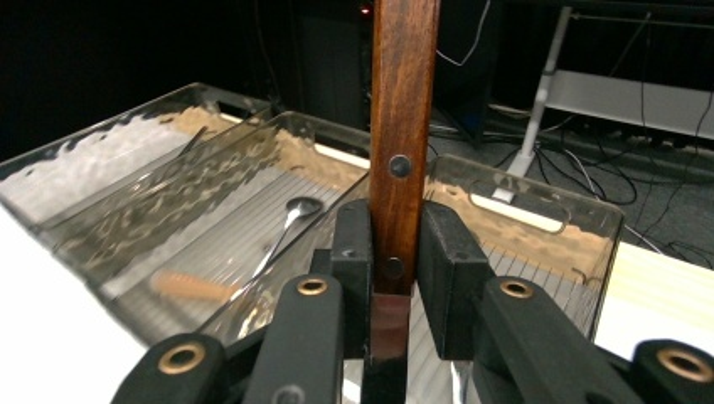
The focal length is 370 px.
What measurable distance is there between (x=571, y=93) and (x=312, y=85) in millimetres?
989

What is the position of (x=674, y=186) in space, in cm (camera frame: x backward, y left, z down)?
(-139.5, -122.1, -6.1)

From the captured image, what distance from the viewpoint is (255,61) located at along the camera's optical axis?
1502mm

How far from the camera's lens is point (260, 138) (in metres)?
0.407

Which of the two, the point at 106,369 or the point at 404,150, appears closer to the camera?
the point at 404,150

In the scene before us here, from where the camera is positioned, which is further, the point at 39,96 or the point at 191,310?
the point at 39,96

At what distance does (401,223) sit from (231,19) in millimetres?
1598

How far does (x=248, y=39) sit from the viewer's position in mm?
1450

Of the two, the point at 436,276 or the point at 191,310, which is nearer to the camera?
the point at 436,276

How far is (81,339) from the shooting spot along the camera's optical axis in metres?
0.295

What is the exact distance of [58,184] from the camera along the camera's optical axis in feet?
1.356

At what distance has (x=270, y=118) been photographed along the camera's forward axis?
0.449 metres

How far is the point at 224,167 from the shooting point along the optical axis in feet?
1.245

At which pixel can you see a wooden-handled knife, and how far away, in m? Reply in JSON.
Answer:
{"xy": [403, 118], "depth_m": 0.084}

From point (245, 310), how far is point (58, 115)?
1.228 meters

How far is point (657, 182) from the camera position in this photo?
1.419 meters

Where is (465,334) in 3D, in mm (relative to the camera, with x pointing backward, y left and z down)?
(-75, -22, 27)

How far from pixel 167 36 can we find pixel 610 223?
4.951 ft
